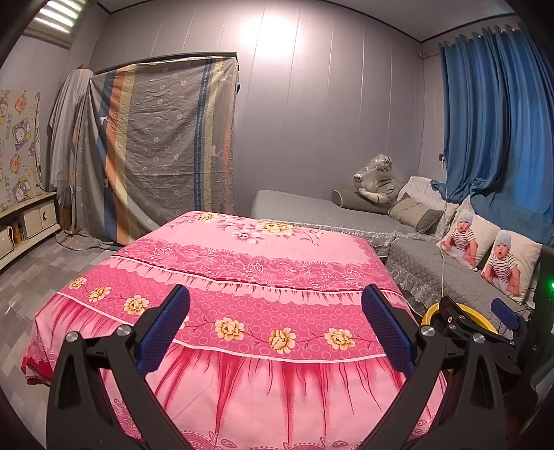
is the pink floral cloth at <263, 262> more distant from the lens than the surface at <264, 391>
Yes.
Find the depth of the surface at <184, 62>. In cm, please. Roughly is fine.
119 centimeters, roughly.
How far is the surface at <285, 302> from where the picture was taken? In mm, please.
Looks like 380 millimeters.
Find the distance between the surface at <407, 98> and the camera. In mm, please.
Depth: 1925 millimeters.
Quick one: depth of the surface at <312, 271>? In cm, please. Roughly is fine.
I'd say 50 centimeters.
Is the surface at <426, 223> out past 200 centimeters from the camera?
No.
